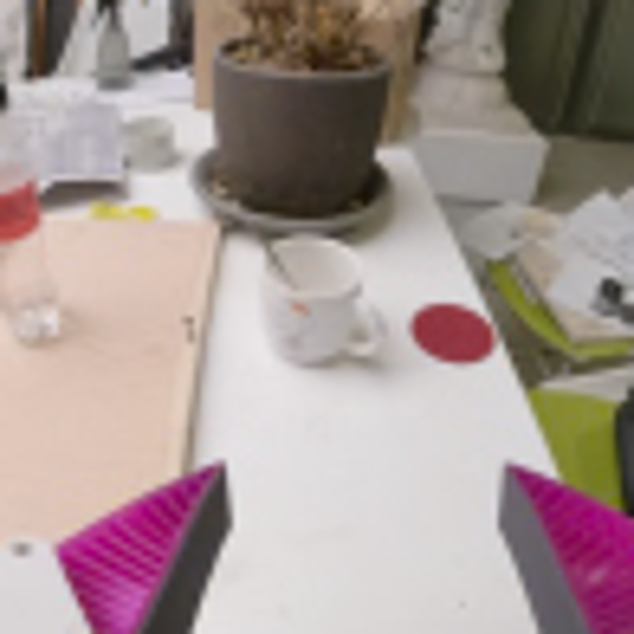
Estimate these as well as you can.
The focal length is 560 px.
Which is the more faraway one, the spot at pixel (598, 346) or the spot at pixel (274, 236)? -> spot at pixel (598, 346)
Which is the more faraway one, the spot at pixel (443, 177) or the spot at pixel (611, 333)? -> spot at pixel (443, 177)
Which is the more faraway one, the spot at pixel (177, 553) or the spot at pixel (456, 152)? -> spot at pixel (456, 152)
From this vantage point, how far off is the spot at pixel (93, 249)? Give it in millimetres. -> 634
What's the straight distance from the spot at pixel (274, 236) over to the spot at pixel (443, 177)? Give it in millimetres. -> 1800
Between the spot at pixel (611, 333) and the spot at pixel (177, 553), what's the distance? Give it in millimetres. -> 1055
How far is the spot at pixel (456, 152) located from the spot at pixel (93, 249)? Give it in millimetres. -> 1906
